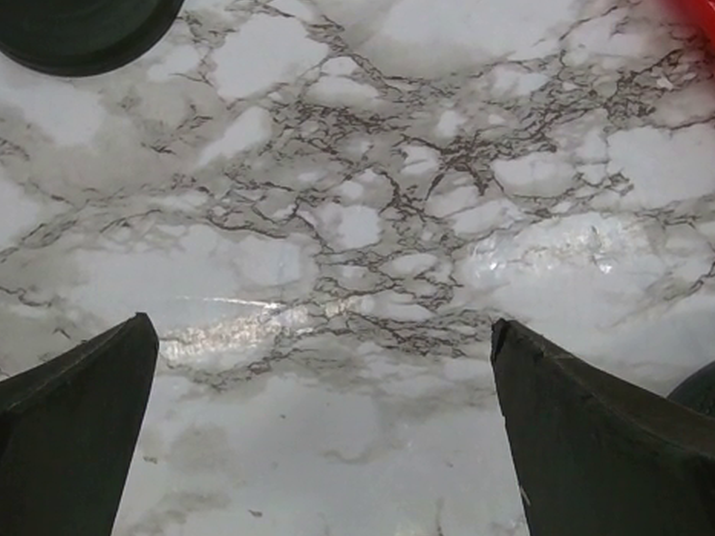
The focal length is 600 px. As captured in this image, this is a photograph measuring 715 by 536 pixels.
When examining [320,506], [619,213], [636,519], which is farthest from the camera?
[619,213]

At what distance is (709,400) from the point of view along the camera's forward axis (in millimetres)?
276

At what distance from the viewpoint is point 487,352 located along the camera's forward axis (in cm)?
28.4

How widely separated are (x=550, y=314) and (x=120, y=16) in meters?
0.250

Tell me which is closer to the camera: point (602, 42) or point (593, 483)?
point (593, 483)

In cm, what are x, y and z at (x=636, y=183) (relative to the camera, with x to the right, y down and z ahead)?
(13.7, -4.2, 29.6)

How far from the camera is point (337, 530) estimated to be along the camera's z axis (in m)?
0.272

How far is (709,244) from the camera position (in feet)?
0.962

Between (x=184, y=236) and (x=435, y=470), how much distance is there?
161 mm

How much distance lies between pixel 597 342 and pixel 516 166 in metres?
0.093

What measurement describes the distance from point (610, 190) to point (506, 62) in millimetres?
82

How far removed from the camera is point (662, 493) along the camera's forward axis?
72 millimetres

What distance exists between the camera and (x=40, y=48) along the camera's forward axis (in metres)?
0.280

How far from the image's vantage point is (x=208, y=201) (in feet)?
0.943

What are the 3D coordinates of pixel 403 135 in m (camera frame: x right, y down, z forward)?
(0.022, -0.065, 0.295)

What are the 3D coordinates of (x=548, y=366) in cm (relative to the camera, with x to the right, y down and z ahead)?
(3.6, 1.8, 11.3)

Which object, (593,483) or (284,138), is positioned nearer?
(593,483)

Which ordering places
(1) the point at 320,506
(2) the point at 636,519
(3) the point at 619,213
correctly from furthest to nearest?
(3) the point at 619,213 → (1) the point at 320,506 → (2) the point at 636,519

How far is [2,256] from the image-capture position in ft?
0.922

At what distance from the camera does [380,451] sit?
277 millimetres

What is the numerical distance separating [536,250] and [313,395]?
0.127 meters

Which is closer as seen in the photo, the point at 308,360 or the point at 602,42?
the point at 308,360
